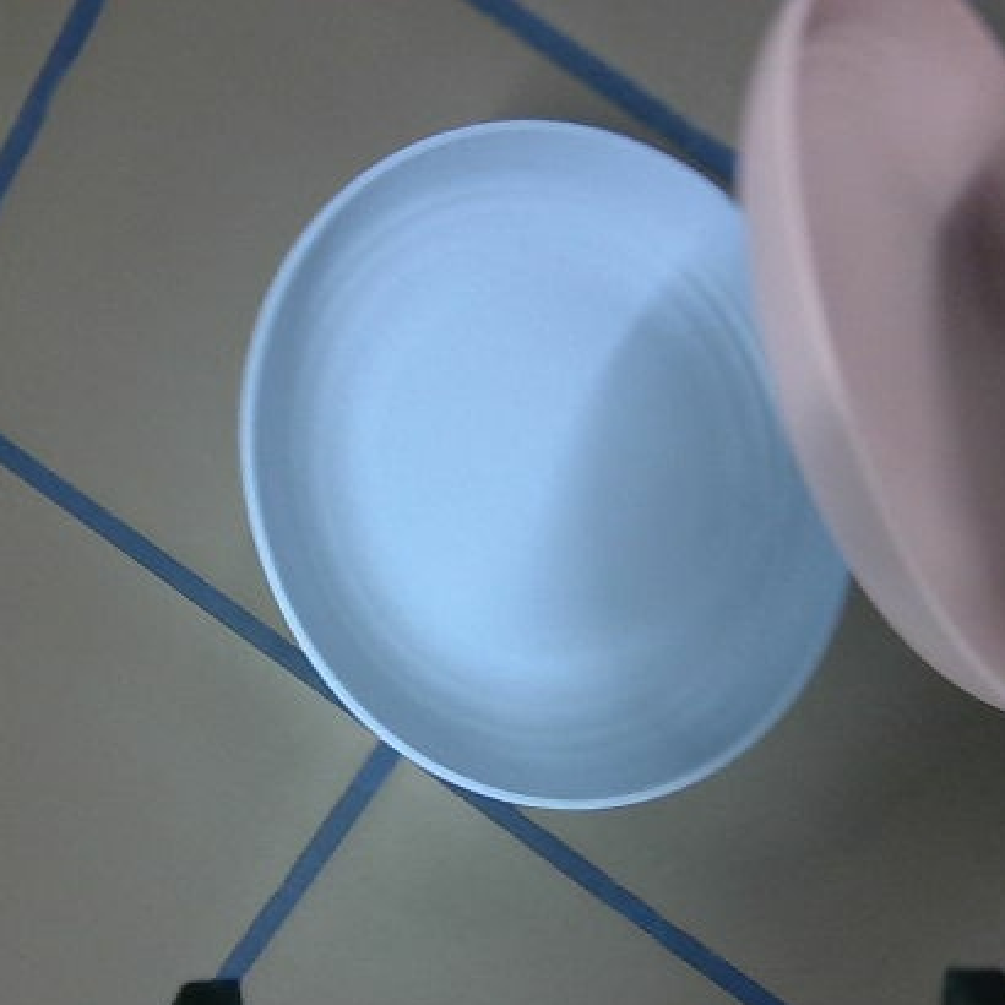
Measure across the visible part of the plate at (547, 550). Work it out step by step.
True size ≈ 20.6 cm
Opposite edges: (428, 141), (623, 802)
Size in the image = √((623 - 428)² + (802 - 141)²) = 689 px
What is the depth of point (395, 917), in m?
0.45
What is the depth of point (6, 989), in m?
0.47
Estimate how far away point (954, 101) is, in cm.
30.9
